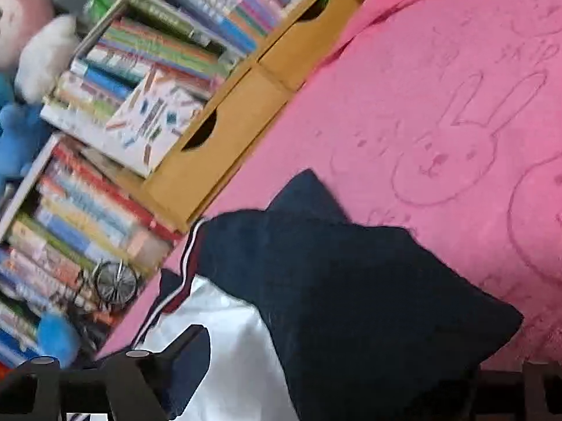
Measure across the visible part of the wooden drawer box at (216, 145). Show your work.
Physical size ~ 22.9 cm
Opposite edges: (162, 208), (273, 81)
Size in the image = sqrt((273 - 162)**2 + (208 - 81)**2) = 169 px
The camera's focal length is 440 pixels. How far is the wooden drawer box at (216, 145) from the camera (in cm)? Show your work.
Depth = focal length * physical size / size in the image = 440 * 22.9 / 169 = 59.6 cm
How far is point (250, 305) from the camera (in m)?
0.202
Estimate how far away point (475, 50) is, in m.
0.262
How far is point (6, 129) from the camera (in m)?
0.531
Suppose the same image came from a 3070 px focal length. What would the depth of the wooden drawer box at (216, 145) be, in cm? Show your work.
Depth = focal length * physical size / size in the image = 3070 * 22.9 / 169 = 416.0 cm
